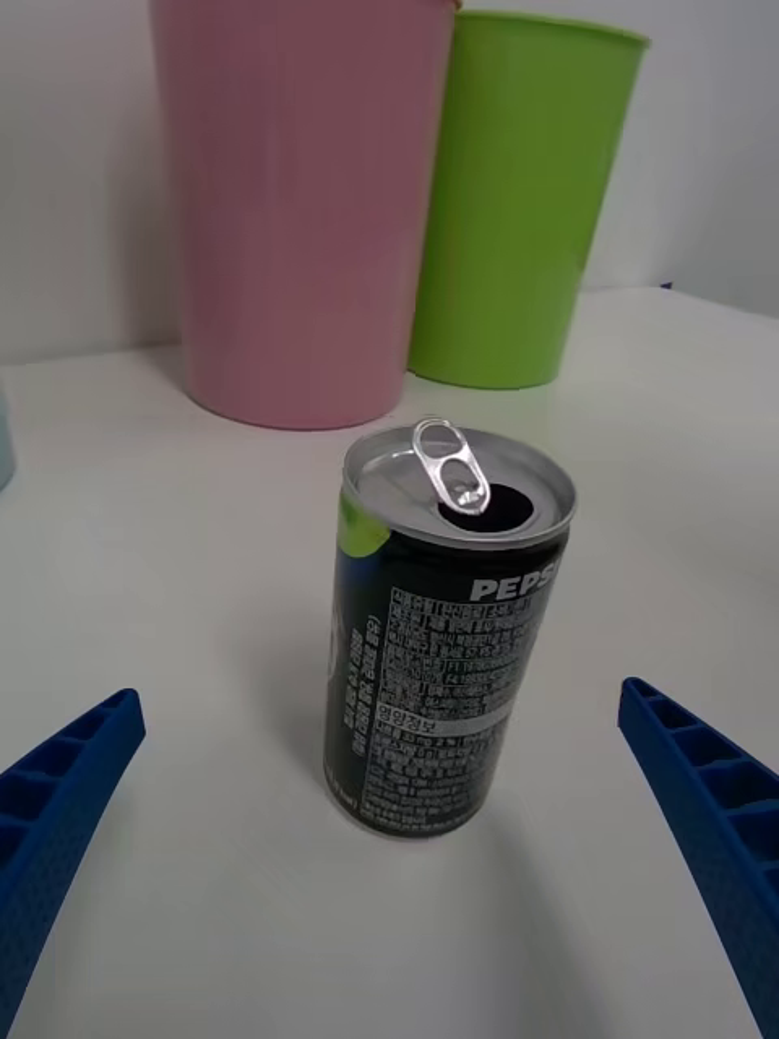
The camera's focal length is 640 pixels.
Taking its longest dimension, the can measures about 11 cm.
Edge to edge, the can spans 5 cm.
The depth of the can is 14 cm.
